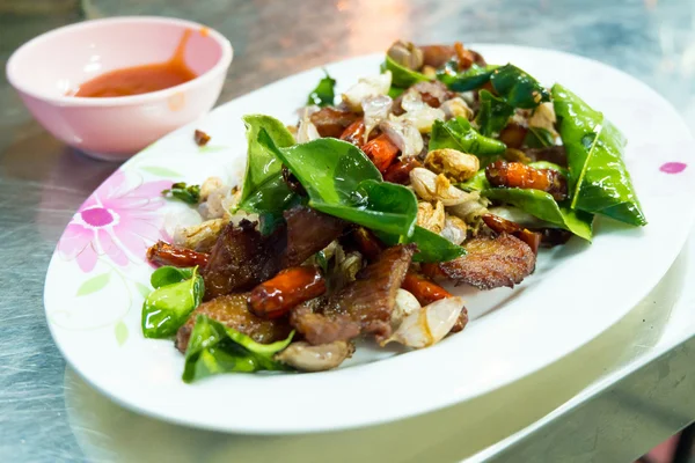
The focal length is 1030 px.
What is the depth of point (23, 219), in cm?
45.4
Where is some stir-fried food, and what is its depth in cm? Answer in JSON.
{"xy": [382, 214], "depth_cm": 33.1}
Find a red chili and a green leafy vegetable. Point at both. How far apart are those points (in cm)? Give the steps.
Red chili: at (527, 178), depth ~ 38.2 cm
Green leafy vegetable: at (348, 184), depth ~ 34.8 cm
Gap in the image plane ~ 6.7 cm
Depth gap = 38.2 - 34.8 = 3.4 cm
Straight-line distance = sqrt(gap in the image plane**2 + depth gap**2) = sqrt(6.7**2 + 3.4**2) = 7.5 cm
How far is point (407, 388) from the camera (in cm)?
30.4
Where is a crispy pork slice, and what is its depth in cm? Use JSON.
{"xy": [358, 302], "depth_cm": 33.3}
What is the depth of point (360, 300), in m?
0.333
